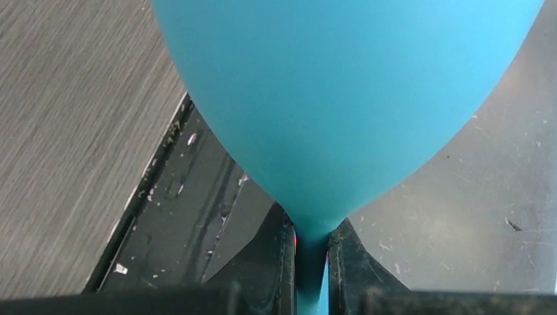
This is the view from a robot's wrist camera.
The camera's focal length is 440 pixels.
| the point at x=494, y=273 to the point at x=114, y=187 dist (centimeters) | 39 |
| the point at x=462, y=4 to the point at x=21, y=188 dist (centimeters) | 31 |
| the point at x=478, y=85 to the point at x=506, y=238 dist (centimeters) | 47 |
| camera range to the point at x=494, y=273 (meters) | 0.46 |
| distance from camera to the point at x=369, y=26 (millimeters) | 60 |
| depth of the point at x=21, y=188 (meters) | 0.30 |
